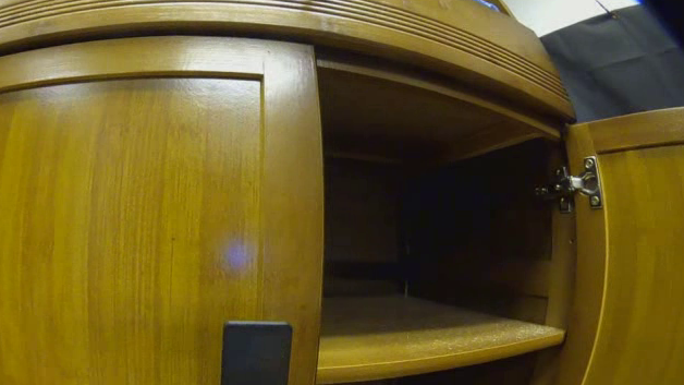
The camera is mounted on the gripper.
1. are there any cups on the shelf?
no, none to be seen
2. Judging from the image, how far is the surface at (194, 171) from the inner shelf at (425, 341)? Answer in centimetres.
23.3 cm.
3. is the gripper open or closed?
can't tell, the gripper's fingers aren't visible in this photo.
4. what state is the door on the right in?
it's swung open
